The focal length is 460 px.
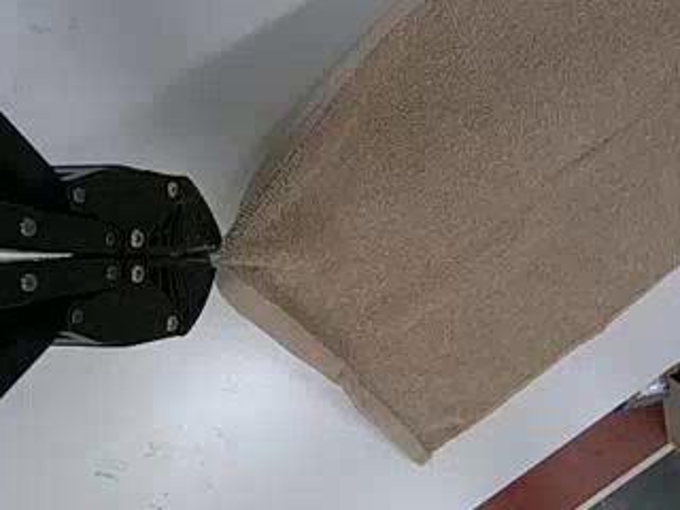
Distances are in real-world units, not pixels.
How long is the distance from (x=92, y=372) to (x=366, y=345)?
16.9cm

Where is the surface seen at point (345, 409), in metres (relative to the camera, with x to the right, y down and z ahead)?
(0.005, 0.117, 0.352)

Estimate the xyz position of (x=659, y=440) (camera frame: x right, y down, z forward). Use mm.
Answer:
(1747, 1018, 2386)

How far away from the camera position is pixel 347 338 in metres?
0.318

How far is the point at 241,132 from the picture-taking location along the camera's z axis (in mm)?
237

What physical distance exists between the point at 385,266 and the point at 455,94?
0.115 meters

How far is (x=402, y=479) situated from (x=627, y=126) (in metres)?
0.342

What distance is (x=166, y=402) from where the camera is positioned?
0.983 ft

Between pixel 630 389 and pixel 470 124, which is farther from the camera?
pixel 630 389

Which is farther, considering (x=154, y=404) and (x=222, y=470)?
(x=222, y=470)

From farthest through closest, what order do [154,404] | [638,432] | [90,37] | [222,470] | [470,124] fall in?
[638,432]
[222,470]
[154,404]
[470,124]
[90,37]

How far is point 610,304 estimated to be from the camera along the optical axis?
1.251ft

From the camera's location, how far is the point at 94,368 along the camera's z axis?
274 mm

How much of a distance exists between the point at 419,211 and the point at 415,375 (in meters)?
0.138

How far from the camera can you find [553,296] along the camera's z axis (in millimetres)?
357

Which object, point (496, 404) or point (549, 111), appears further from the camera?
point (496, 404)

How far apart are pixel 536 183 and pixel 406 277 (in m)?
0.107

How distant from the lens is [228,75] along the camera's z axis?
0.734 ft

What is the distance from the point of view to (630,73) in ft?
0.935

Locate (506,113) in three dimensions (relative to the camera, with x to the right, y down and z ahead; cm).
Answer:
(10.1, -8.5, 27.1)

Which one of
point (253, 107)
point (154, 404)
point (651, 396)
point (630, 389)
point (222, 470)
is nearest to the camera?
point (253, 107)

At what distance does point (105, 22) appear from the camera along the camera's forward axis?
0.200 metres

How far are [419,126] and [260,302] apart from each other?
0.140m
